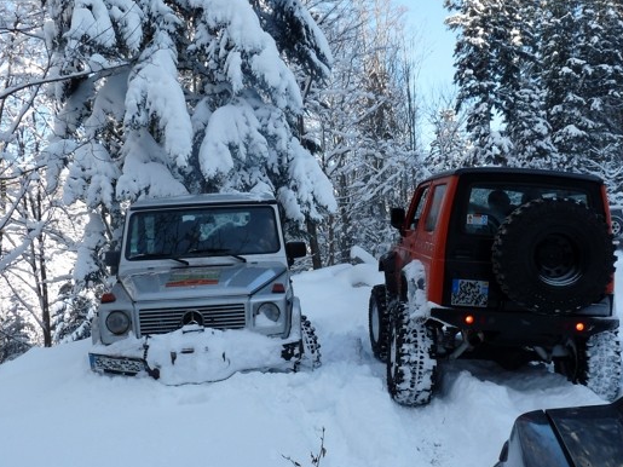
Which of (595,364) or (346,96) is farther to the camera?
(346,96)

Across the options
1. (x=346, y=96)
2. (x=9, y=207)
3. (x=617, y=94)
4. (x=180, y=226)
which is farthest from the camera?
(x=617, y=94)

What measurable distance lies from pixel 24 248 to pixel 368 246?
1784cm

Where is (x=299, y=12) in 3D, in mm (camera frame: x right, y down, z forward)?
(-215, -4115, 12106)

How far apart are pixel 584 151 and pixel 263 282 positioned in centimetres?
2774

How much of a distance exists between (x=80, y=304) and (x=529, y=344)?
1305 centimetres

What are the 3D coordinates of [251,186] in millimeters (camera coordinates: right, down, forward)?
(-1088, -830, 11516)

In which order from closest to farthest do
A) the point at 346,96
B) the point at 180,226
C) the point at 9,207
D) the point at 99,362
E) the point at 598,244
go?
the point at 598,244 → the point at 99,362 → the point at 180,226 → the point at 9,207 → the point at 346,96

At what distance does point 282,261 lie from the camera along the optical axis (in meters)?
6.94

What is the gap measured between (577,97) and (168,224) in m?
27.7

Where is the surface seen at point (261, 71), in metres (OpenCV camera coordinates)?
(-0.81, -2.65, 10.62)

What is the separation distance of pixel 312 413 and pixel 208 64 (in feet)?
26.8

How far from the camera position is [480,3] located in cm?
2458

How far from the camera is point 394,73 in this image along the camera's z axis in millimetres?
27847

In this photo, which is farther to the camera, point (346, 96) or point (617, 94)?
point (617, 94)

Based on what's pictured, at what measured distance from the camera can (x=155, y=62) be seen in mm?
10205

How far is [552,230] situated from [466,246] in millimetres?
751

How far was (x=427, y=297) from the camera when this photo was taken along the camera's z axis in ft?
17.1

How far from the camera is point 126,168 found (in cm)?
1054

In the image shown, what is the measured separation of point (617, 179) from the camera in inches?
1280

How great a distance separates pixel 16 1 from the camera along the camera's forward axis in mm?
12058

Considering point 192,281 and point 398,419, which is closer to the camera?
point 398,419

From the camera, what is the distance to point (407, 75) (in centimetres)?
2842
